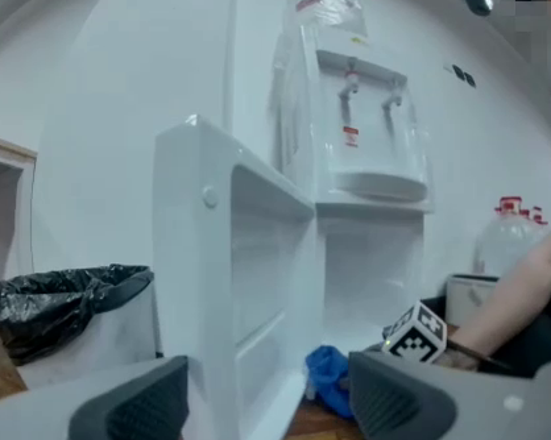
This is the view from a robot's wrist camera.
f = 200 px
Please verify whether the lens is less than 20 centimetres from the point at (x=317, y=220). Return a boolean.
False

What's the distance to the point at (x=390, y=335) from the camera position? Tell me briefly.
Maybe 24.1 centimetres.

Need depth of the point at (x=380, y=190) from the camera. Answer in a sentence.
The point at (x=380, y=190) sits about 35.3 centimetres away.

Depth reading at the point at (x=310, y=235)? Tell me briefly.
Maybe 33.5 centimetres.

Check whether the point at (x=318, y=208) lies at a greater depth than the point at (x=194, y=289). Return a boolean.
True

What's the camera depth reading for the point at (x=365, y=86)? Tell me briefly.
About 42.6 centimetres.

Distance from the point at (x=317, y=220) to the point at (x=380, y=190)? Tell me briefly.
Roughly 13.1 centimetres.

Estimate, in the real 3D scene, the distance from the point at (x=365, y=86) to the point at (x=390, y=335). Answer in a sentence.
The distance is about 51.8 centimetres.

